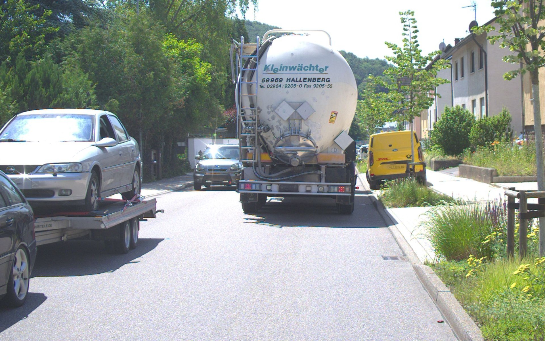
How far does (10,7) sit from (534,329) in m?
33.2

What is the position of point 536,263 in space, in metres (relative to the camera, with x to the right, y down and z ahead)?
(2.41, 0.87, 8.82)

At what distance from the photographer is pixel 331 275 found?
11696mm

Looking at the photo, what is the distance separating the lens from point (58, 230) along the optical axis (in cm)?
1229

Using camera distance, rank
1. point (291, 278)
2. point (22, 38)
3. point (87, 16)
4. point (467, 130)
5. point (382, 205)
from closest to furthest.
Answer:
point (291, 278) → point (382, 205) → point (22, 38) → point (87, 16) → point (467, 130)

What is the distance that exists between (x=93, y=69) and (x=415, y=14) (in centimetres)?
1380

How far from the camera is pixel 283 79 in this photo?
62.7 feet

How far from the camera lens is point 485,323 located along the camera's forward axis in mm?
7957

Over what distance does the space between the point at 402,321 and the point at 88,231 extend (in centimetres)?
553

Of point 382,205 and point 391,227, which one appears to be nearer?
point 391,227

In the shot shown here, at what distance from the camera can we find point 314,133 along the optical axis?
19096mm

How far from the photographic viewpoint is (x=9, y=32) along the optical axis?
35.5 metres

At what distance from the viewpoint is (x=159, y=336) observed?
7.90m

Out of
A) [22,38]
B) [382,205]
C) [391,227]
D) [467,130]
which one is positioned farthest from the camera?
[467,130]

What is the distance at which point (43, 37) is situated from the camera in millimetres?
36444

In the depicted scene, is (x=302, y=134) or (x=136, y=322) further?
(x=302, y=134)

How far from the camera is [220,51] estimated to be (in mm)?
51452

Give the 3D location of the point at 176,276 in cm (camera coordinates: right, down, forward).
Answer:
(-110, 127, 1136)

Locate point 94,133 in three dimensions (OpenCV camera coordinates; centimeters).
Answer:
(-240, -45, 1323)

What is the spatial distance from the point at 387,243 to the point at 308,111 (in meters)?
4.41

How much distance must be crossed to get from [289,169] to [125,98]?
52.6 ft

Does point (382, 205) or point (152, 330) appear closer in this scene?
point (152, 330)

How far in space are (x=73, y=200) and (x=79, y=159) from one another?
1.76 ft
